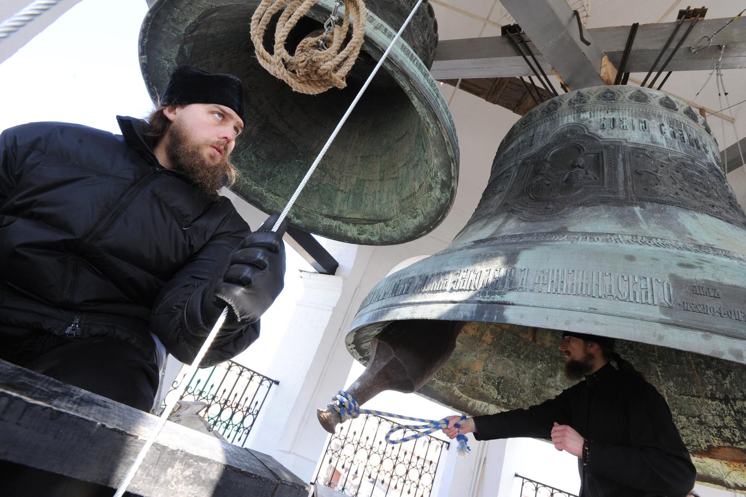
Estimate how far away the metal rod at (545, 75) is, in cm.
194.4
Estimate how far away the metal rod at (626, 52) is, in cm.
181.2
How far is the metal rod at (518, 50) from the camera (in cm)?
204.3
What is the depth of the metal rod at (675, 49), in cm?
173.3
